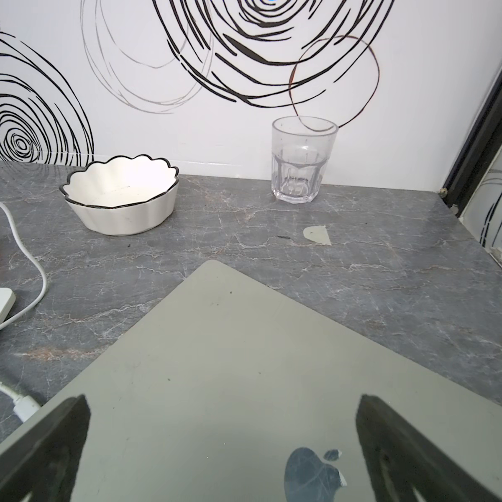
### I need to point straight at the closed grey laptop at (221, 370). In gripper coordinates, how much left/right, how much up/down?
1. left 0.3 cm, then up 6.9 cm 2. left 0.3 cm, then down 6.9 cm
2.

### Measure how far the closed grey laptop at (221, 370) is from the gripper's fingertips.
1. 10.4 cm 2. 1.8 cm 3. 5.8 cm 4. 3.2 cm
1.

